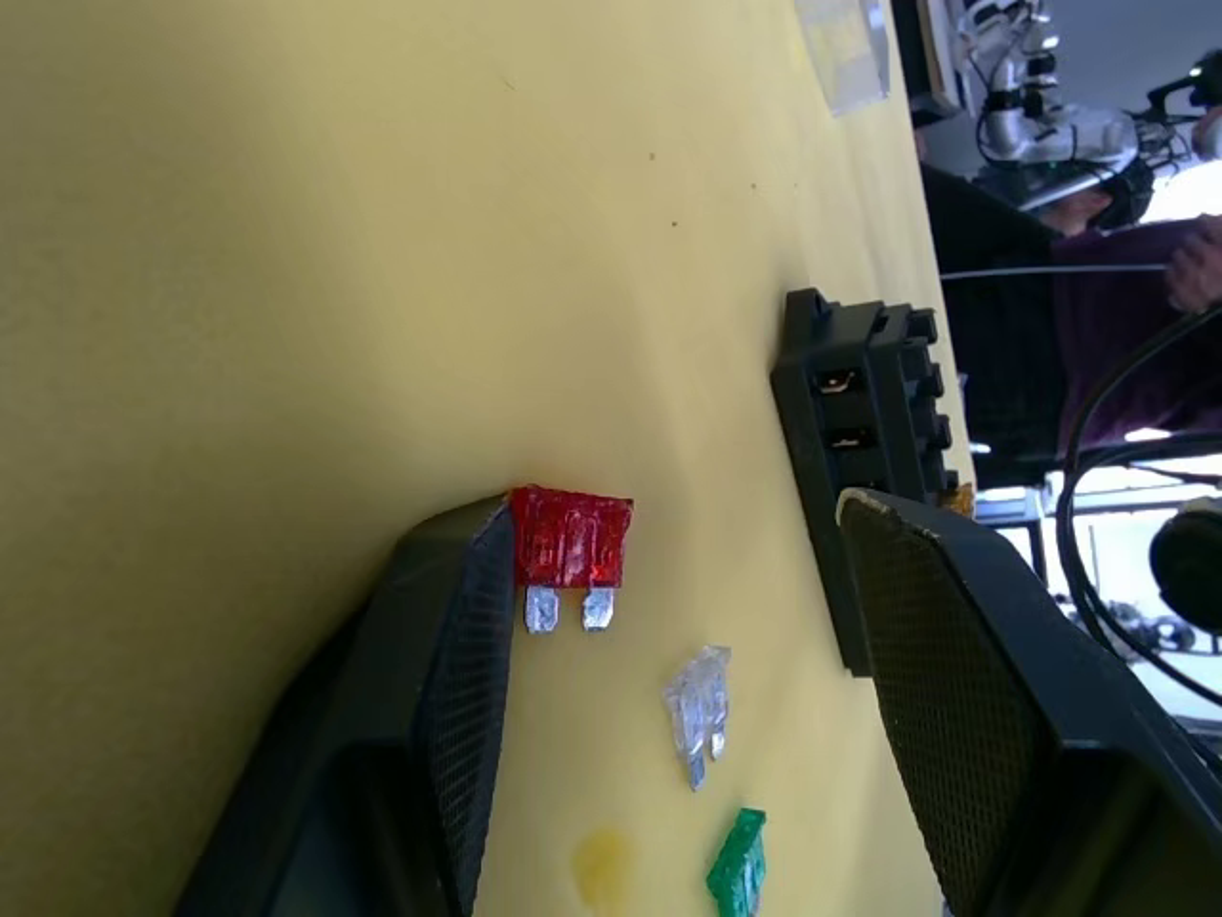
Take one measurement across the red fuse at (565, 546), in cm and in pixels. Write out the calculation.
True size ≈ 1.7 cm
Edges: (553, 630), (573, 493)
Size in pixels = √((573 - 553)² + (630 - 493)²) = 138 px
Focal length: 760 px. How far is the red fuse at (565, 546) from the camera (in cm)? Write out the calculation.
Distance from the camera = focal length · true size / size in pixels = 760 · 1.7 / 138 = 9.4 cm
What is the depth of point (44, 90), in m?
0.05
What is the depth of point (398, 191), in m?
0.08
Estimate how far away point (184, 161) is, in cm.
6.1
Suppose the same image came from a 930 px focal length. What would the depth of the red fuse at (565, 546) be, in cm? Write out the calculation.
Distance from the camera = focal length · true size / size in pixels = 930 · 1.7 / 138 = 11.5 cm
